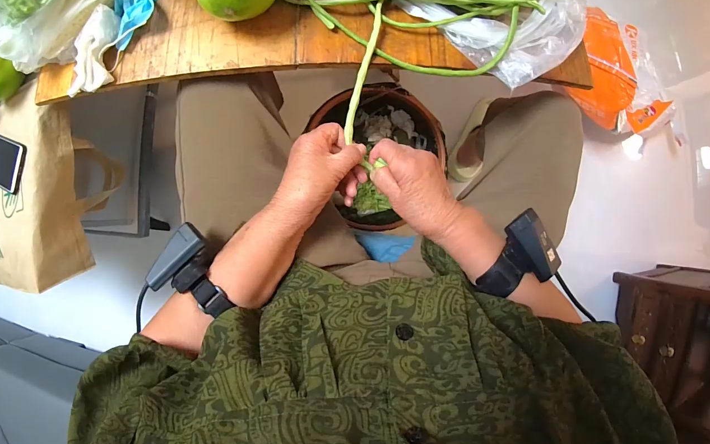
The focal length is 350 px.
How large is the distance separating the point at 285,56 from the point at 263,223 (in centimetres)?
17.1

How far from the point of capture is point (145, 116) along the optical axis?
65.7 centimetres

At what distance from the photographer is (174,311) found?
0.283 m

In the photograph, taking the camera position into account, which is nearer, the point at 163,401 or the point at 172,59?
the point at 163,401

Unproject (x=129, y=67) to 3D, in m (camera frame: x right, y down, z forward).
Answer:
(-0.255, -0.173, 0.302)

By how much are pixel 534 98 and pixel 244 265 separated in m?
0.433

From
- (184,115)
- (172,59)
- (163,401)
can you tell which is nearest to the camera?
(163,401)

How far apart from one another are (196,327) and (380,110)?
0.517 meters

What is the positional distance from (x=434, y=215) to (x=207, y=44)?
0.975 feet

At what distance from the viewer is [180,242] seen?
11.16 inches

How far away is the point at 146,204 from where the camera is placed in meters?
0.688

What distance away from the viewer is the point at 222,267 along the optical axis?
29.6 centimetres

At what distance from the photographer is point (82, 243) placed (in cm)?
40.6

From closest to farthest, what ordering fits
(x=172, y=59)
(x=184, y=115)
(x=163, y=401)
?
1. (x=163, y=401)
2. (x=172, y=59)
3. (x=184, y=115)

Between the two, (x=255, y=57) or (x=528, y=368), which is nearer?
(x=528, y=368)

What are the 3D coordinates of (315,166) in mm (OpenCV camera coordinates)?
(-37, -52, 317)

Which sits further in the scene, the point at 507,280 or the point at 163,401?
the point at 507,280

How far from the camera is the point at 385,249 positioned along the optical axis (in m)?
0.452

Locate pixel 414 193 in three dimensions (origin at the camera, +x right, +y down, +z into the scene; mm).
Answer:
(57, -27, 329)

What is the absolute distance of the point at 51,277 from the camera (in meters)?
0.366

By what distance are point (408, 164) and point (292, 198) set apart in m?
0.114

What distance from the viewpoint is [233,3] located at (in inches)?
9.88

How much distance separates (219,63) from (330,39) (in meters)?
0.120
